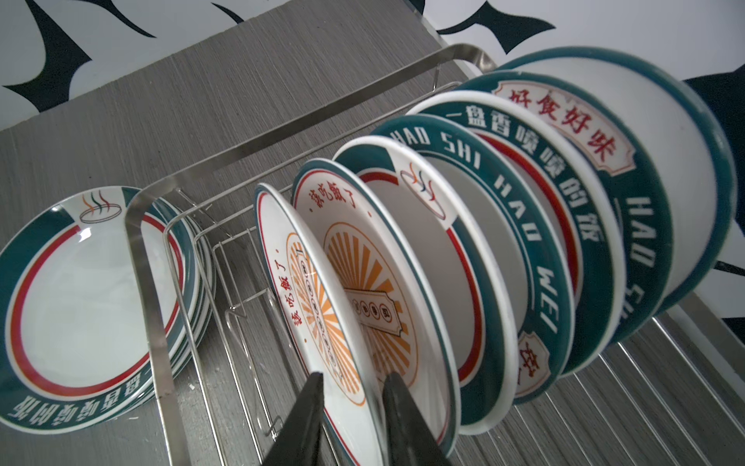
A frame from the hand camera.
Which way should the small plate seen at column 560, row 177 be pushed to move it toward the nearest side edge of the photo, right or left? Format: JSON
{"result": "right"}
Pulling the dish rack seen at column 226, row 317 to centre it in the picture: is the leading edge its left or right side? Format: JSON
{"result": "right"}
